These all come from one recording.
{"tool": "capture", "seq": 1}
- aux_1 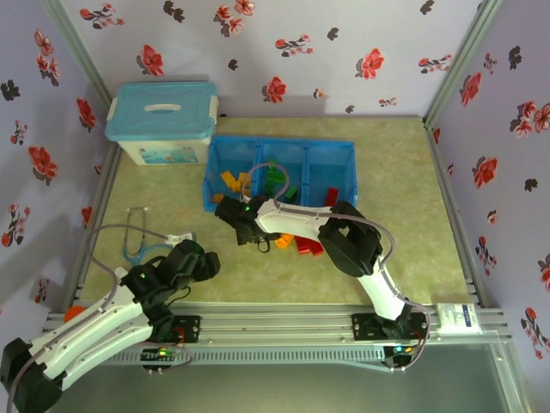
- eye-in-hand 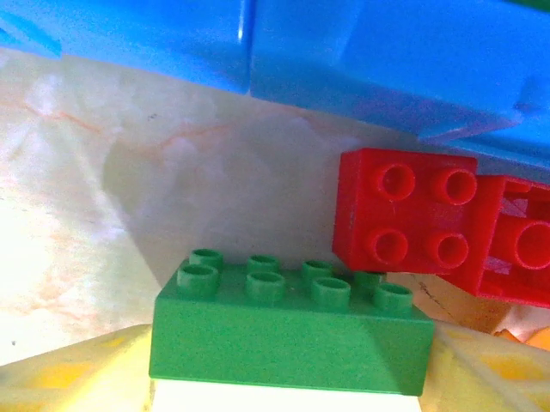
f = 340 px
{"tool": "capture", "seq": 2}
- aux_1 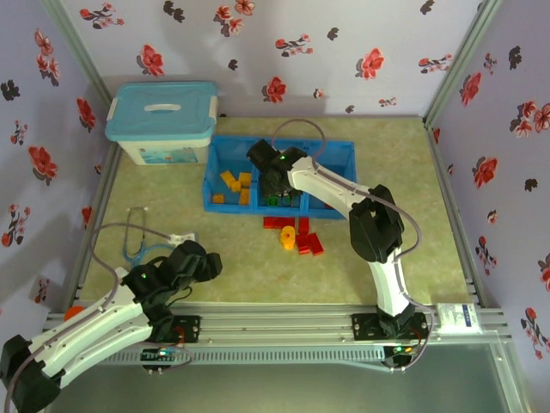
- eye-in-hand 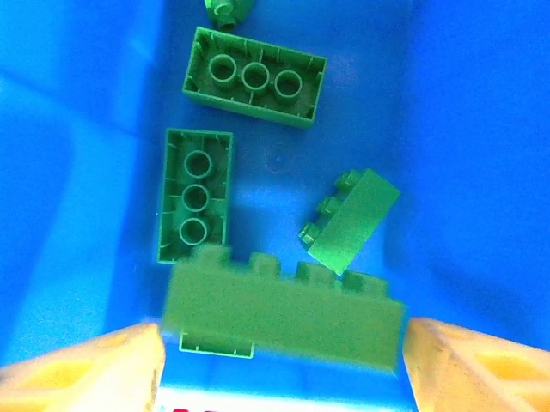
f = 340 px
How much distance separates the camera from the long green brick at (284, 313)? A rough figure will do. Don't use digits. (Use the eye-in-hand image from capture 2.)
eight centimetres
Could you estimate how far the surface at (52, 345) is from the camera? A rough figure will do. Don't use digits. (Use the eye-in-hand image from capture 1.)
ten centimetres
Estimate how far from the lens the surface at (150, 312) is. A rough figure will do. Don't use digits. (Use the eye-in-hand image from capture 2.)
seventeen centimetres
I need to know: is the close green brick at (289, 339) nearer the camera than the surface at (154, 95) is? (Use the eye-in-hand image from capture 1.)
yes
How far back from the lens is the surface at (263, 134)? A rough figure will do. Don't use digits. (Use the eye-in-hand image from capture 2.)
eighteen centimetres
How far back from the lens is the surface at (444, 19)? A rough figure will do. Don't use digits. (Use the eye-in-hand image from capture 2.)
fifteen centimetres
